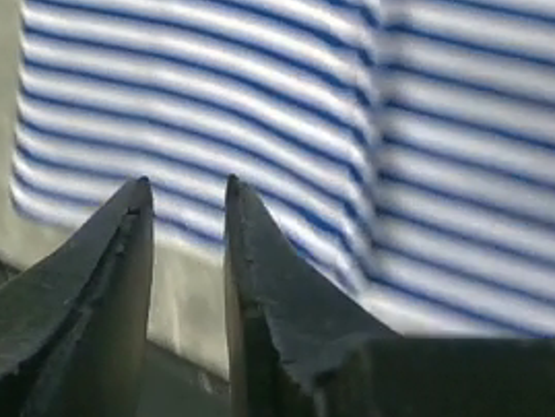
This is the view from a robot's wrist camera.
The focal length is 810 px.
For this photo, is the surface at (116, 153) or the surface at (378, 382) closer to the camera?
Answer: the surface at (378, 382)
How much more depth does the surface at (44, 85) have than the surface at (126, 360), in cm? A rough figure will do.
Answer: 12 cm
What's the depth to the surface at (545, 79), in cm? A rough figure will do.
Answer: 19 cm
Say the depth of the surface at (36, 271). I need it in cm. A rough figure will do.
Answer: 10 cm
